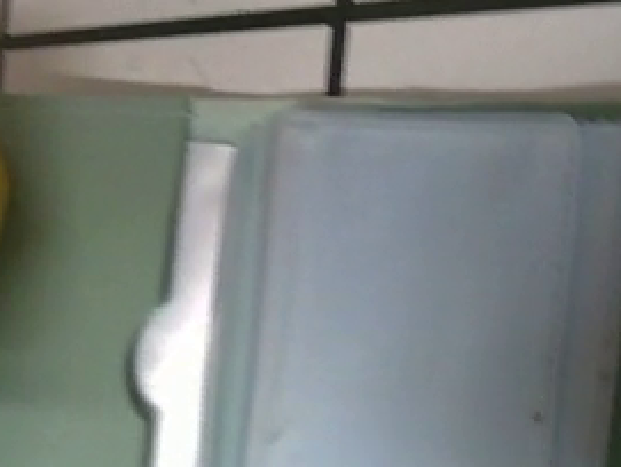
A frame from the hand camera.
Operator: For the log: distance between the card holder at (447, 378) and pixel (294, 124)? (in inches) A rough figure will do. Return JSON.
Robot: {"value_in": 2}
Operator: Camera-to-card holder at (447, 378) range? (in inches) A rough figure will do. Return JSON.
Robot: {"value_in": 6}
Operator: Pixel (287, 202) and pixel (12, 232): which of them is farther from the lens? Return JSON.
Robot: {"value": "pixel (12, 232)"}
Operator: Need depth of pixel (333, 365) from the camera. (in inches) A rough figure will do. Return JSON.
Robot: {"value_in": 6}
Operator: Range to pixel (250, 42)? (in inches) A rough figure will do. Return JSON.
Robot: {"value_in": 7}
